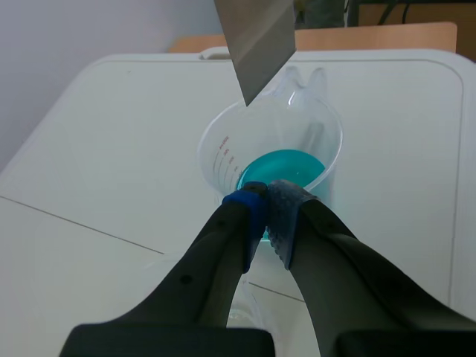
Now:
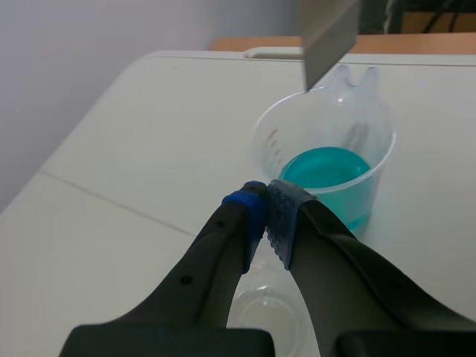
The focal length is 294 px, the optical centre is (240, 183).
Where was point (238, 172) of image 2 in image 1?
[197, 181]
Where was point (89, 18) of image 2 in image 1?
[34, 24]
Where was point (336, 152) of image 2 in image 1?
[291, 155]
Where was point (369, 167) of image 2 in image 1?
[324, 168]
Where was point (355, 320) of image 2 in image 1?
on the gripper
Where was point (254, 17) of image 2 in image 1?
[214, 15]
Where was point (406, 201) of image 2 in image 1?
[362, 199]
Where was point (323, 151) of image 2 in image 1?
[279, 155]
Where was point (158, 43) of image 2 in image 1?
[114, 47]
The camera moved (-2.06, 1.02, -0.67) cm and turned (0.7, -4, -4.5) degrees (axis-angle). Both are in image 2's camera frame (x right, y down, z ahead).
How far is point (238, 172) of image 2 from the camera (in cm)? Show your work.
Match in image 1: (197, 181)
Lens distortion: small
With the camera's turn undone = (197, 181) rotated by (-0.7, 4, 4.5) degrees = (218, 182)
Parallax in x = 218 - 238 = -20 px
Pixels from centre = 218 - 240 = -22 px
Depth = (focal length × move right - pixels from centre × move ahead) / parallax = (294 × (-2.06) - (-22) × (-0.67)) / (-20) = (-605.64 - 14.74) / (-20) = -620.38 / (-20) = 31.0 cm
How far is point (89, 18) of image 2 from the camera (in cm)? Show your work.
Match in image 1: (34, 24)
Lens distortion: small
With the camera's turn undone = (34, 24) rotated by (-0.7, 4, 4.5) degrees = (76, 21)
Parallax in x = 76 - 89 = -13 px
Pixels from centre = 76 - 240 = -164 px
Depth = (focal length × move right - pixels from centre × move ahead) / parallax = (294 × (-2.06) - (-164) × (-0.67)) / (-13) = (-605.64 - 109.88) / (-13) = -715.52 / (-13) = 55.0 cm
